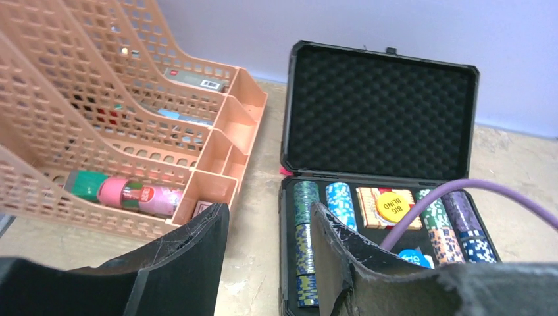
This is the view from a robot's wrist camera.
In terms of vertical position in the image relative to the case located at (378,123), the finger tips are further down.
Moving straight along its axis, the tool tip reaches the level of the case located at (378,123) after 29.4cm.
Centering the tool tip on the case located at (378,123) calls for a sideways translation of 17.3cm to the right.
